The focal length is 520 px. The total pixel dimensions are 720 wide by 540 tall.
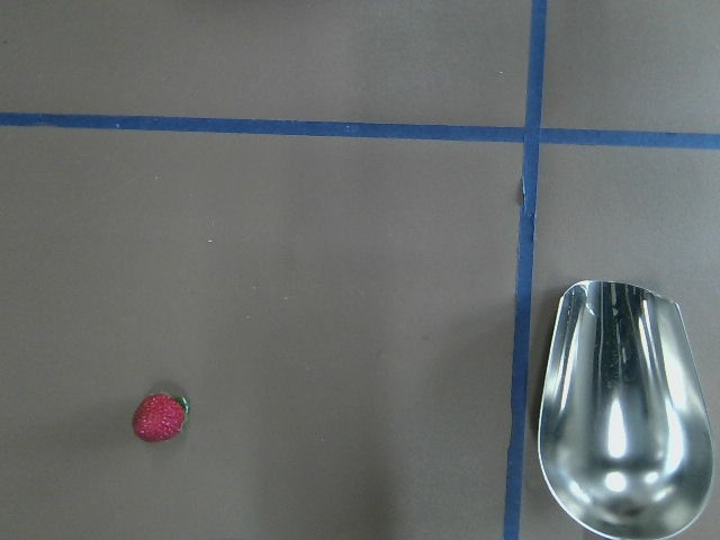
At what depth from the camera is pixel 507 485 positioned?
339 millimetres

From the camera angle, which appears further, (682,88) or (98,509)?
(98,509)

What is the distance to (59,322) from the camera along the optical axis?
367 millimetres

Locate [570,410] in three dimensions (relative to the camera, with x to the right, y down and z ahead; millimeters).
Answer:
(129, 87, 320)

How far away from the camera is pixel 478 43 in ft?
1.148

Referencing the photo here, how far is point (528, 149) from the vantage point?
34.5cm

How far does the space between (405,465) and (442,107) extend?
0.240 meters

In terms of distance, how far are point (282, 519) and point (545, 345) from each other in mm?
210

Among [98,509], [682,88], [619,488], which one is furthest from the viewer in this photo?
[98,509]

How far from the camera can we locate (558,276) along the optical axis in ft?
1.117

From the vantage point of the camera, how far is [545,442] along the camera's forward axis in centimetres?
31.2

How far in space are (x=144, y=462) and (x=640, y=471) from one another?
1.049 ft

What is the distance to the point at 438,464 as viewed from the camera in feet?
1.125

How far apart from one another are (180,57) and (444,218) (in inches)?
8.56

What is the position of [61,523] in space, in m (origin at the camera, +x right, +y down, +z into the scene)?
(-0.210, 0.179, 0.362)

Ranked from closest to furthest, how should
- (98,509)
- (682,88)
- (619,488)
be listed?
(619,488) → (682,88) → (98,509)

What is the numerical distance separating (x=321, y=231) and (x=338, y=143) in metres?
0.061

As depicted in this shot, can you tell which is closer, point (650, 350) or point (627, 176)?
point (650, 350)

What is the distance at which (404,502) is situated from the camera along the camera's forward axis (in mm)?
344

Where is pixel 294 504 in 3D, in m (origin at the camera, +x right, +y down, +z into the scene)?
(-0.045, 0.159, 0.350)

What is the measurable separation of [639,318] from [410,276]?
0.475 feet

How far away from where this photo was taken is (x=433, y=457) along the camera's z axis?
1.126 feet
